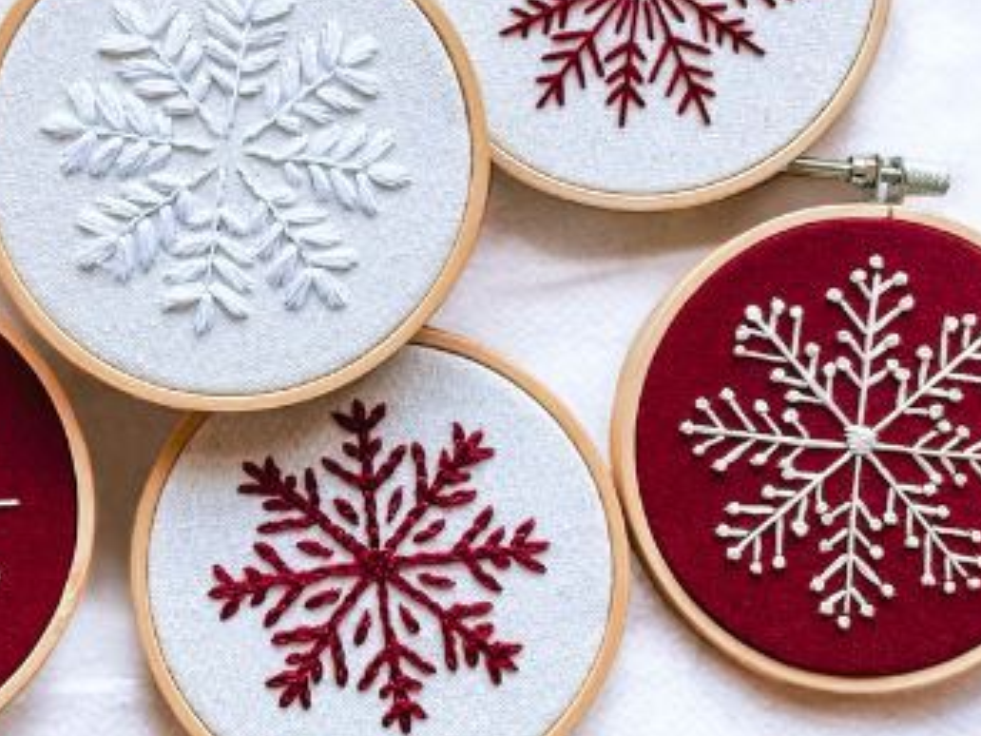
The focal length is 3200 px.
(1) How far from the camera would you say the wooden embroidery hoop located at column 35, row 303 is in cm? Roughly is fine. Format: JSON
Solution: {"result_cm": 64}
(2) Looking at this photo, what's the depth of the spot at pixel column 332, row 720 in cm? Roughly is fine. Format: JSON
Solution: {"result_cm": 66}
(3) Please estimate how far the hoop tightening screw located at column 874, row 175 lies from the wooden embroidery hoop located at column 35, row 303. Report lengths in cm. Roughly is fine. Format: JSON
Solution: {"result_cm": 18}
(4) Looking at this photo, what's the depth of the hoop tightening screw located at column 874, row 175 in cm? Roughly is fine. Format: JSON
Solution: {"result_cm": 68}
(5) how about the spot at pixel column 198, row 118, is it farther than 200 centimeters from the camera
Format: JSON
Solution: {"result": false}
